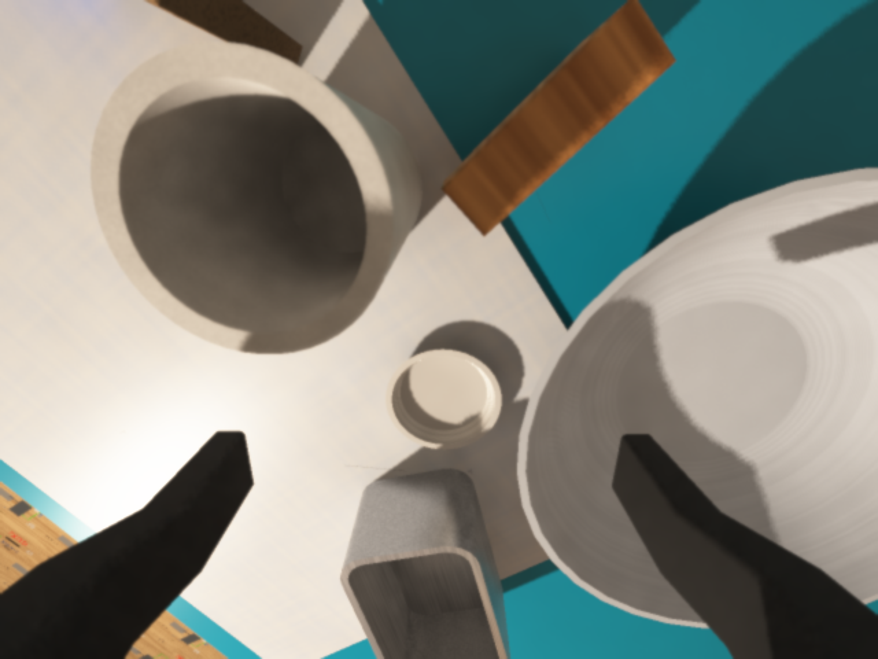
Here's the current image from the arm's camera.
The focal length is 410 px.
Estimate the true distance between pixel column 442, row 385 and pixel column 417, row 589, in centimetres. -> 13
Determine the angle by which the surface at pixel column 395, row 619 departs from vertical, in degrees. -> 0
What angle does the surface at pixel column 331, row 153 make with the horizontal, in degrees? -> 0
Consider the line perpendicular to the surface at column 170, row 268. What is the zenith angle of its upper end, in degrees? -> 90
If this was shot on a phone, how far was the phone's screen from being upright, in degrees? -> 68
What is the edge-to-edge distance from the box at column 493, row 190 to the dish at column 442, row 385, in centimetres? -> 5
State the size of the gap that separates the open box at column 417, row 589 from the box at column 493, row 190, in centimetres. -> 12
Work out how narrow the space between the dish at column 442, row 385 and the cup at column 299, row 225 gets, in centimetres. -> 4
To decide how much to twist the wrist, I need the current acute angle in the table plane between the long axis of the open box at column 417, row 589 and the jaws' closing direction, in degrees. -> 75
